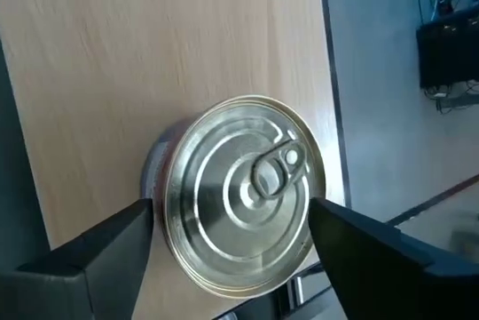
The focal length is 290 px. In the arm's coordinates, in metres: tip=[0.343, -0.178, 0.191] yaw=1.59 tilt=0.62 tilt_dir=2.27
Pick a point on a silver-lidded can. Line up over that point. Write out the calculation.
Silver-lidded can: pixel (242, 193)
Spot straight below the gripper: (225, 207)
Offset right in the image ≈ 0.007 m
Offset up in the image ≈ 0.005 m
Image right, in the arm's axes = (cos(yaw), sin(yaw)) = (cos(1.59), sin(1.59)) = (-0.019, 1.000)
Image up, in the arm's axes = (-sin(yaw), cos(yaw)) = (-1.000, -0.019)
Move = offset right · image right + offset up · image up = 0.007 · (-0.019, 1.000) + 0.005 · (-1.000, -0.019) = (-0.005, 0.007) m
Target = tip + move = (0.343, -0.178) + (-0.005, 0.007) = (0.338, -0.171) m
Distance to move = √((-0.005)² + 0.007²) = 0.009 m
Lined up to begin with (within 0.02 m)? 0.009 < 0.02, so yes
